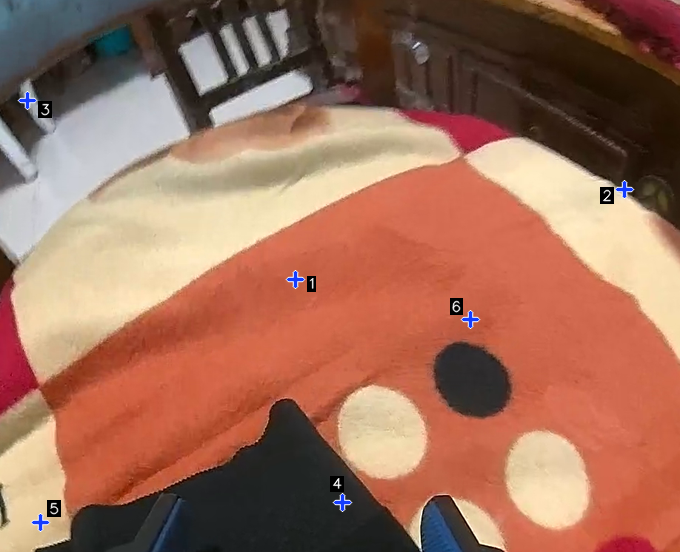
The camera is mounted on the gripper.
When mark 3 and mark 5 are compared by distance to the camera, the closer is mark 5.
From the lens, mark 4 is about 11.7 centimetres away.
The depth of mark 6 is 17.9 centimetres.
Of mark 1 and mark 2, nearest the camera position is mark 1.
